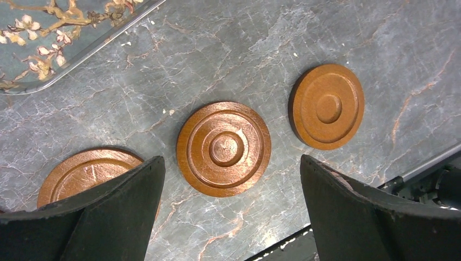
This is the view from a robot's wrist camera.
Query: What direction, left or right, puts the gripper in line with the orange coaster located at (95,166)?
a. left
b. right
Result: a. left
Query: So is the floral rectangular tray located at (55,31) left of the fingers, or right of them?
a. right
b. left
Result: b. left
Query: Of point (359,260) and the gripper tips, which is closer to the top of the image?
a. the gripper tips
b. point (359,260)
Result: a. the gripper tips
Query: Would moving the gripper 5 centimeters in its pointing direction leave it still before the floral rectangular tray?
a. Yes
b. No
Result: a. Yes
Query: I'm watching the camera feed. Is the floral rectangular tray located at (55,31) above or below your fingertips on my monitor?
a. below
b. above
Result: b. above
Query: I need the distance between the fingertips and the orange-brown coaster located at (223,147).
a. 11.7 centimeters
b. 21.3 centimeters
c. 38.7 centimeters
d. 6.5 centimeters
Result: a. 11.7 centimeters
